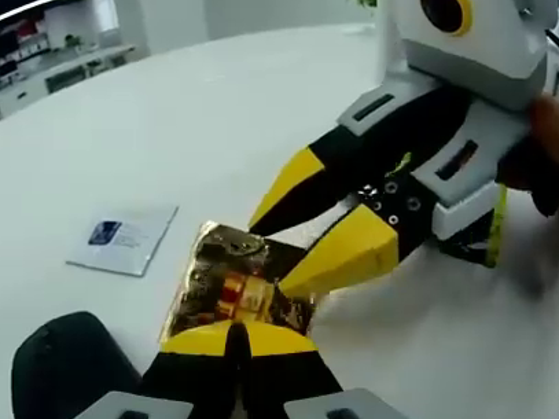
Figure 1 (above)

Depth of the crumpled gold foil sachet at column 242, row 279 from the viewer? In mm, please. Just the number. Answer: 134
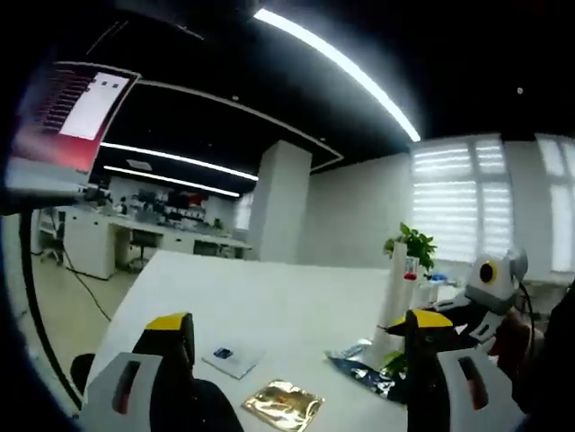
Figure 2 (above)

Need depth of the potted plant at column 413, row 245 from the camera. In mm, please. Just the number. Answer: 983
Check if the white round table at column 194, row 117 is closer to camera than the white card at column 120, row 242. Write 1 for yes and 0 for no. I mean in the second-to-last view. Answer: 0
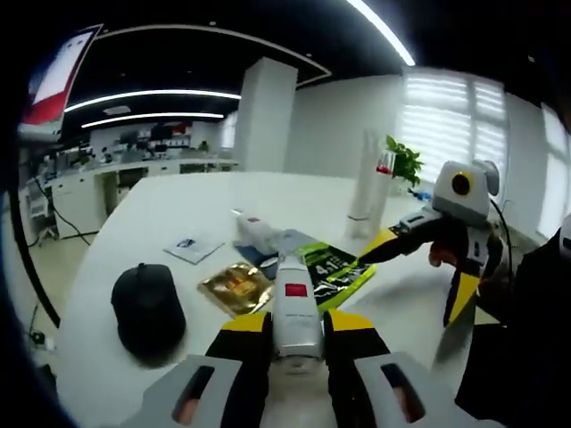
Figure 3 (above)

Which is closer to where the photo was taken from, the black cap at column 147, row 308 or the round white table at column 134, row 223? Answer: black cap
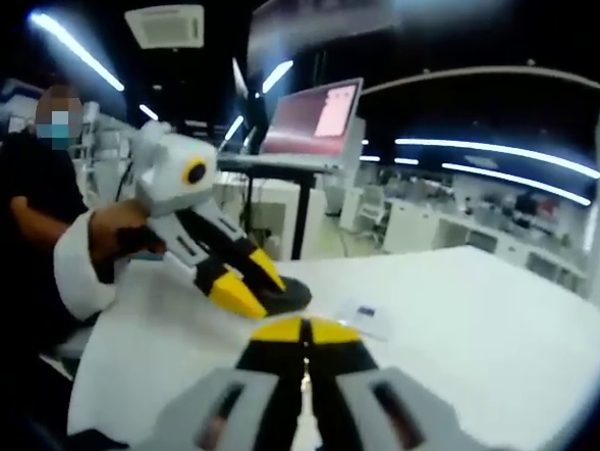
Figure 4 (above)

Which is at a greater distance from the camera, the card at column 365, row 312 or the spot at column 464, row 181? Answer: spot at column 464, row 181
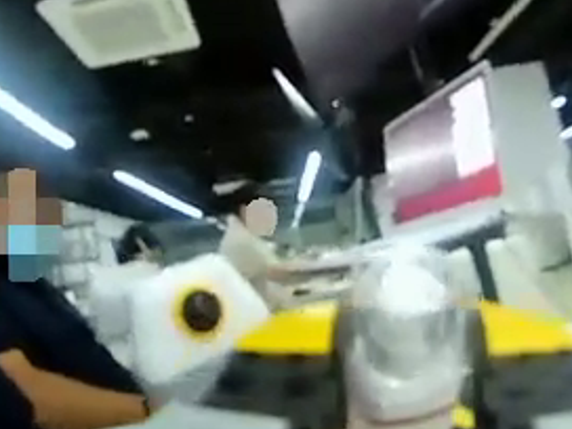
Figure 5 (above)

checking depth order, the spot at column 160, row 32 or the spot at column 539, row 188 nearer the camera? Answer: spot at column 160, row 32
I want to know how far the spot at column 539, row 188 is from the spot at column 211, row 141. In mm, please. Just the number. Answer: 3770
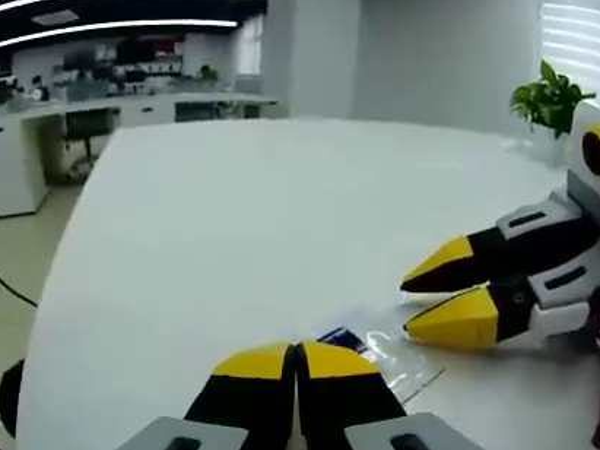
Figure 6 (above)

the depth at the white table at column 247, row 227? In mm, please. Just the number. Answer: 253
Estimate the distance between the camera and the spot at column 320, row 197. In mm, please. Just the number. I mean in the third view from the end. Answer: 1907
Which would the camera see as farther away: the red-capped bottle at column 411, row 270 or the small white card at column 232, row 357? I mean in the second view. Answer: red-capped bottle
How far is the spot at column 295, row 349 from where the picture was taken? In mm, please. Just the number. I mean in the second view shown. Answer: 246
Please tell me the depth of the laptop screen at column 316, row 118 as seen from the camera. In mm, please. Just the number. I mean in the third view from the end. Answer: 521
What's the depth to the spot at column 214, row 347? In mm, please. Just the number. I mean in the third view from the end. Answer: 168
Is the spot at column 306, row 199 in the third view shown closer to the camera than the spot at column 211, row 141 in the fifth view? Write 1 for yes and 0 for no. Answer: 1
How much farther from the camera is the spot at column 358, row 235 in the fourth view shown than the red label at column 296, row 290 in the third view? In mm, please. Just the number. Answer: 3431
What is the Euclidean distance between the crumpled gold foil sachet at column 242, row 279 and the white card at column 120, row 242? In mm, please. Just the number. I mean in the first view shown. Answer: 89
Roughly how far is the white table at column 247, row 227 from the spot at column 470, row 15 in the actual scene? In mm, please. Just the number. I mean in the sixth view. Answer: 2971
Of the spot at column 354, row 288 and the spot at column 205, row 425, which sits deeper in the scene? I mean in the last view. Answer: spot at column 354, row 288
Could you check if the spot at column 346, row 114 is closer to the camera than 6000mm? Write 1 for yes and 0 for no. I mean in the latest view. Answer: 1
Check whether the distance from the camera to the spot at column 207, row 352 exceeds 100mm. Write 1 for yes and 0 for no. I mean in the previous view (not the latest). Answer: 1
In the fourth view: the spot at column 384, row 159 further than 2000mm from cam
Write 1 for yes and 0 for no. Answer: 1
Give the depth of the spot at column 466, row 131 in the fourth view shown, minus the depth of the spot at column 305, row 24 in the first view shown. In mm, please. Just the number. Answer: 606
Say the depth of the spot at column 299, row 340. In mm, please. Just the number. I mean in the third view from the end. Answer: 91
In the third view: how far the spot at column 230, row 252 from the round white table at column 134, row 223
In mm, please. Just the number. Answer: 214
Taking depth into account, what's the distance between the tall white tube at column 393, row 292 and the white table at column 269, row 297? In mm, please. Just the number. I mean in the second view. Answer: 322
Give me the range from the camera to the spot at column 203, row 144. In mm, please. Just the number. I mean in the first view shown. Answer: 262
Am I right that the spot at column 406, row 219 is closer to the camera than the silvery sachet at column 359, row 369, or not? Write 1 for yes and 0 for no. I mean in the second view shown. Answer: 0
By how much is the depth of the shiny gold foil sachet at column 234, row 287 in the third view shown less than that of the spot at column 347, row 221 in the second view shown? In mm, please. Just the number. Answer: 3070
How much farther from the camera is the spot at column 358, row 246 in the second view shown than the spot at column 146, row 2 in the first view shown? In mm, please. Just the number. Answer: 1109
